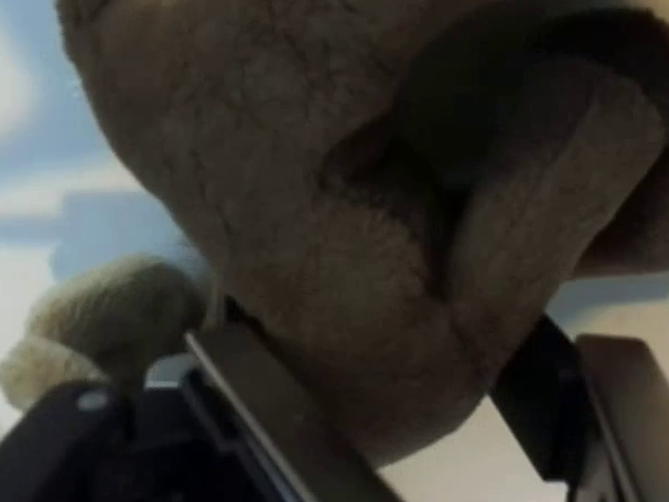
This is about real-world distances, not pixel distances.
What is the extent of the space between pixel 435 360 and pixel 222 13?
0.064m

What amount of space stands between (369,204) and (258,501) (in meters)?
0.048

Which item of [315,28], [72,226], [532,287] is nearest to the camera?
[315,28]

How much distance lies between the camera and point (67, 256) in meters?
0.187

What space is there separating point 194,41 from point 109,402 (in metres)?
0.052

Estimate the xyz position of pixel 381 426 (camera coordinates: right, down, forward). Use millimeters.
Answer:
(8, 29, 139)

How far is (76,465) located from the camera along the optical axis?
0.320ft

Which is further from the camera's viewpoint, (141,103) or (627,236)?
(627,236)

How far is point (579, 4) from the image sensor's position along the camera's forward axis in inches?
5.70

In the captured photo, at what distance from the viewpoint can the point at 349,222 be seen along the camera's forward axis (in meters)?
0.124

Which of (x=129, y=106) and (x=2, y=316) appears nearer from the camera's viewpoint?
(x=129, y=106)

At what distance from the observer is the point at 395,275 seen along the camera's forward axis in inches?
5.01

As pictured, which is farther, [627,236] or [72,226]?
[72,226]

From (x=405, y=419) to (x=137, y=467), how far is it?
0.048 meters

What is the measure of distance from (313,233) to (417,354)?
2.6cm

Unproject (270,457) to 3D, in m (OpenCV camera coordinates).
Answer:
(-0.008, 0.024, 0.095)

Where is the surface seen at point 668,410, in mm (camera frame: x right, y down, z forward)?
(45, 22, 118)

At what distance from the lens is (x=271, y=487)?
9.4cm

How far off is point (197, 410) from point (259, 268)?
0.079ft

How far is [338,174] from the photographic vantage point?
4.76 inches

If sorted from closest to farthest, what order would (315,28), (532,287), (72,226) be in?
(315,28), (532,287), (72,226)

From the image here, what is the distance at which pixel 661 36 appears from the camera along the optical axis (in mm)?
130

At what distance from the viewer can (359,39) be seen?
0.353 feet
